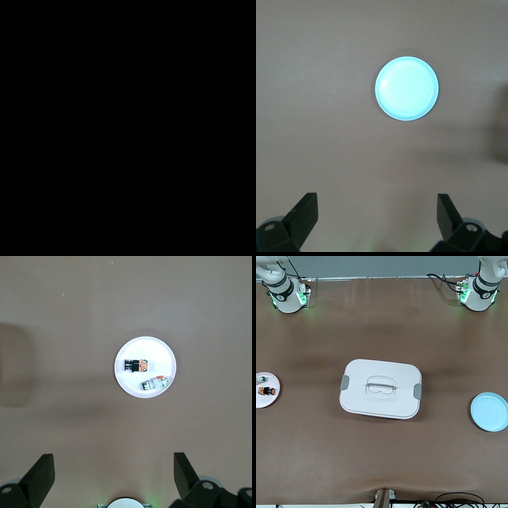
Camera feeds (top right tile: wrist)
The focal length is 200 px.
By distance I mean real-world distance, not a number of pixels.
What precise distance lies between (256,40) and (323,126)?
0.327m

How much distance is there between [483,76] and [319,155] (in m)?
0.562

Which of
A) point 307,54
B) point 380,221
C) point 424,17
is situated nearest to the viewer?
point 424,17

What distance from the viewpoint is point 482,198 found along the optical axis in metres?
0.643

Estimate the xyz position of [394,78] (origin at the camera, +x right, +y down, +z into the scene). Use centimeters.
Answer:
(3.9, -14.0, 60.6)

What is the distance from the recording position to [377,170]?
657 mm

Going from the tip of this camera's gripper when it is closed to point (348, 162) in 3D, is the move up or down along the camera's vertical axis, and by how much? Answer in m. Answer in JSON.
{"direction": "down", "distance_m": 0.054}

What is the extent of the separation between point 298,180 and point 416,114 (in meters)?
0.443

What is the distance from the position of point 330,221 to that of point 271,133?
0.352 meters

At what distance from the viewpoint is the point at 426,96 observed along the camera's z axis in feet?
1.987

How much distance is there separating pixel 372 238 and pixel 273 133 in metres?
0.481

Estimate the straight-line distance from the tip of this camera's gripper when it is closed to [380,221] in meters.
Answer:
0.578

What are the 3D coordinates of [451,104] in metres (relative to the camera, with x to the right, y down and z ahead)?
(0.212, -0.065, 0.611)

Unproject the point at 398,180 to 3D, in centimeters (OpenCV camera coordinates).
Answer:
(5.6, 17.6, 65.6)

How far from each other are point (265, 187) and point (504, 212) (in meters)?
0.797

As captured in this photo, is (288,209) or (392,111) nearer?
(392,111)

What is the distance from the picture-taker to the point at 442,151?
633 millimetres

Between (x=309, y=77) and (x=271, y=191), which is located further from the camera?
(x=271, y=191)

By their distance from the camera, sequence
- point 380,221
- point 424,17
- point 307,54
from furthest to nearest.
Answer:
1. point 380,221
2. point 307,54
3. point 424,17

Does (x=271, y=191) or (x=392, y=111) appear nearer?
(x=392, y=111)

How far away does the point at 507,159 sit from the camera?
2.033 feet

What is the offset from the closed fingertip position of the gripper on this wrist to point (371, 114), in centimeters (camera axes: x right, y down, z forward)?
(-2.9, -10.1, 47.0)

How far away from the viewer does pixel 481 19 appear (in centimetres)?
57.1

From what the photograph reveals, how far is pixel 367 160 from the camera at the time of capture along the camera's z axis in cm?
65.5

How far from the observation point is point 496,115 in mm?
605

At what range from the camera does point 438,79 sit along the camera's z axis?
0.604m

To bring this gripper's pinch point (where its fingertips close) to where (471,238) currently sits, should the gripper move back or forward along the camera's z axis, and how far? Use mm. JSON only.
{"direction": "back", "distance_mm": 69}
